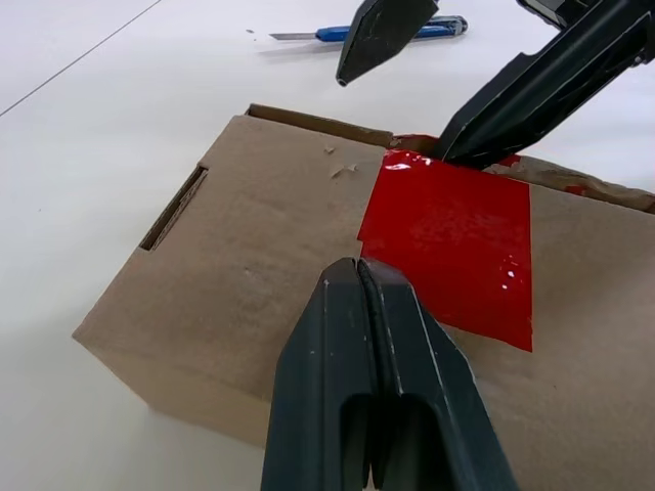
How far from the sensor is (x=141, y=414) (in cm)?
13.7

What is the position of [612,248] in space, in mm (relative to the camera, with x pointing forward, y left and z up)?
(112, -80, 0)

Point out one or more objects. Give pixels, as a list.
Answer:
- blue cutter [334, 34]

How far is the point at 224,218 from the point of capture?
11.5 centimetres

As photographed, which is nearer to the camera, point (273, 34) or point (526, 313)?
point (526, 313)

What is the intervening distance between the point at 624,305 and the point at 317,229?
0.083m

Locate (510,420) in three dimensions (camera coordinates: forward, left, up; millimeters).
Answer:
(87, -40, -38)

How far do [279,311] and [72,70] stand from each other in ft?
0.897

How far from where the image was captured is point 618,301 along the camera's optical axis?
4.11 inches

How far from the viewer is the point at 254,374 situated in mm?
88

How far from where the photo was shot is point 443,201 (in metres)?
0.120

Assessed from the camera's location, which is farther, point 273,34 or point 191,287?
point 273,34

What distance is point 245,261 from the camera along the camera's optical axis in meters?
0.107

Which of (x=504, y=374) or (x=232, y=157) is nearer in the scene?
(x=504, y=374)

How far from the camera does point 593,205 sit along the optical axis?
0.119m

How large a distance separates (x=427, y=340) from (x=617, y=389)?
6.1 cm

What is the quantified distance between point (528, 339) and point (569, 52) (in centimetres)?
8.4

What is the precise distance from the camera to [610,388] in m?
0.092
